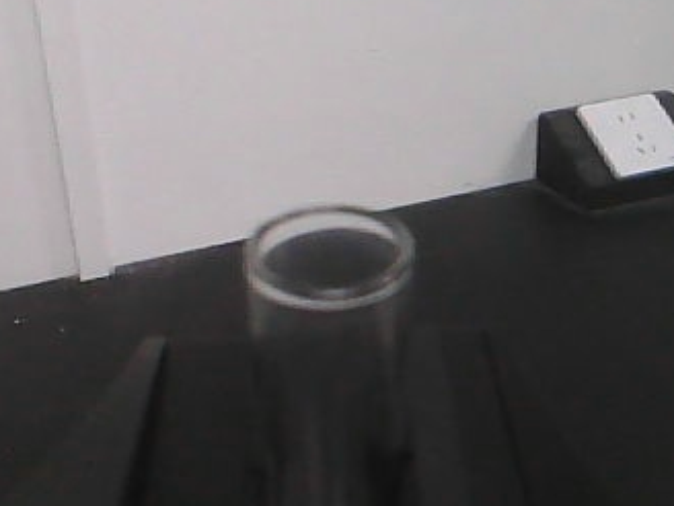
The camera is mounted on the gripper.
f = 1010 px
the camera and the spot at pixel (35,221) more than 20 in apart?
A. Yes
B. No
A
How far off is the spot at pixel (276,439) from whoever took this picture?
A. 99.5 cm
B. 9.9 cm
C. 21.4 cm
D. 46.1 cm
B
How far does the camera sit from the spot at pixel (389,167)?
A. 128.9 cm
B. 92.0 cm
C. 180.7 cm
B
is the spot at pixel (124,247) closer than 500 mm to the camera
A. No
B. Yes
A
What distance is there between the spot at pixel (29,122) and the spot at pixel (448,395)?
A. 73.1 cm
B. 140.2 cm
A
